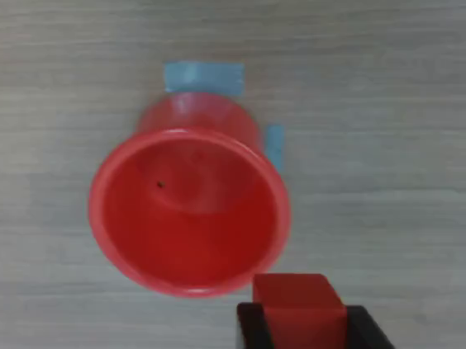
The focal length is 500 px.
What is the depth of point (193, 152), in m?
0.29
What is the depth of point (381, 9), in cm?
26.0
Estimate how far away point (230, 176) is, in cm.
30.0
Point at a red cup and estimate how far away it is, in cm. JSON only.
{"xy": [189, 204], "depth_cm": 30.6}
